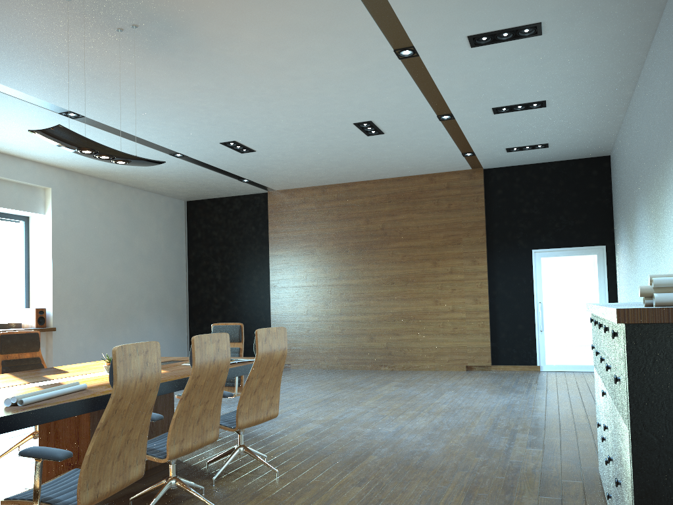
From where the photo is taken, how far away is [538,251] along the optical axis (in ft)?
34.1

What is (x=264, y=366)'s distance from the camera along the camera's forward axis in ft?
14.2

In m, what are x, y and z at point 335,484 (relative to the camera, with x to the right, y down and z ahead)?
(0.00, 1.65, 4.08)

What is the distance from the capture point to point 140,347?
2.83 m

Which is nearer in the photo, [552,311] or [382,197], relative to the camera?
[552,311]

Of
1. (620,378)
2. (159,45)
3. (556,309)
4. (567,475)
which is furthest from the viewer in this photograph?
(556,309)

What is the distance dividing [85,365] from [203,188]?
696 cm

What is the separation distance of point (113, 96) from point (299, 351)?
660 centimetres

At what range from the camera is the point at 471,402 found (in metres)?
7.27

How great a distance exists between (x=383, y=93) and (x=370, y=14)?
6.11 feet

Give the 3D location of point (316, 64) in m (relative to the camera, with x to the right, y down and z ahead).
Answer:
(-0.20, -1.90, 6.00)

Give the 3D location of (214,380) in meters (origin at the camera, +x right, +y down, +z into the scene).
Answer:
(-0.78, 0.82, 3.67)

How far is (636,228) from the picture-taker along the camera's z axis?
24.0 feet

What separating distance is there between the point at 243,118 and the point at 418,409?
4.26 metres

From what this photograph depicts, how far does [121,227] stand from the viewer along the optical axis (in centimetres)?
1116

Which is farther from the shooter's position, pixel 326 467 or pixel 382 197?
pixel 382 197

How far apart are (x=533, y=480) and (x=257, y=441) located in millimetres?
2602

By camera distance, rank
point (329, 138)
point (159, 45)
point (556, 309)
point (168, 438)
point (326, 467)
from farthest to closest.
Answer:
point (556, 309) → point (329, 138) → point (159, 45) → point (326, 467) → point (168, 438)

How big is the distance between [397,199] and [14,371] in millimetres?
7568

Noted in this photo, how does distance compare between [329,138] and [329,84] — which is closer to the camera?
[329,84]

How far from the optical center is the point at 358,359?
11.4 m

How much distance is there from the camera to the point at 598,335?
3.58 meters

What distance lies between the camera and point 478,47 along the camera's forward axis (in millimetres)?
5705
